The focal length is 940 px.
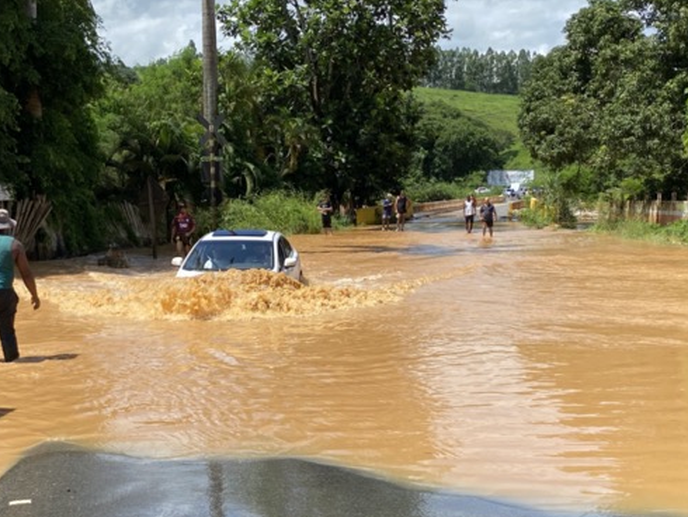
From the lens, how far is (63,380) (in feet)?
32.5

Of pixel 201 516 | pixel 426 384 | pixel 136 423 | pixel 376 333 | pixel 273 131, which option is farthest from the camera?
pixel 273 131

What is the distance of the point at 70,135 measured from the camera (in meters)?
25.2

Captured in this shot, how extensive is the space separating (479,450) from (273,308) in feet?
24.8

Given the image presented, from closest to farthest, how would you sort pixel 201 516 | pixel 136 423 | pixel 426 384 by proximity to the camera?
pixel 201 516, pixel 136 423, pixel 426 384

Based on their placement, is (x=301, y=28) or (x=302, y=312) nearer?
(x=302, y=312)

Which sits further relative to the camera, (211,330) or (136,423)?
(211,330)

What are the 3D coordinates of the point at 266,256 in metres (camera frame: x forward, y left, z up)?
(14.73, 1.22, 0.03)

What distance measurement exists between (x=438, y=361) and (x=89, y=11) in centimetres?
1900

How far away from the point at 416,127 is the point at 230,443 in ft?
138

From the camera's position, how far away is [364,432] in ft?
25.4

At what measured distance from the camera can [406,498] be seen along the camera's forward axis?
5.95 metres

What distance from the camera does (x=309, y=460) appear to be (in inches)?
271

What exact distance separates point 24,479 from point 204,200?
1100 inches

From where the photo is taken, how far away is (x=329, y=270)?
931 inches

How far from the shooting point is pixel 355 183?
1801 inches

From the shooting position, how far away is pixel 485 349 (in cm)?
1184

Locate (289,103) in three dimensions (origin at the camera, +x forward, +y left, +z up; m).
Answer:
(42.56, 2.43, 6.94)

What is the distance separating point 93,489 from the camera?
6082mm

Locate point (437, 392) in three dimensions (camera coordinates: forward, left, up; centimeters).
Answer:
(927, -92, -133)

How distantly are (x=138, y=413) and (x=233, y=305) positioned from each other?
18.8ft

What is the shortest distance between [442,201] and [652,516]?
246 feet

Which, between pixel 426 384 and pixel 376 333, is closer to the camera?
pixel 426 384
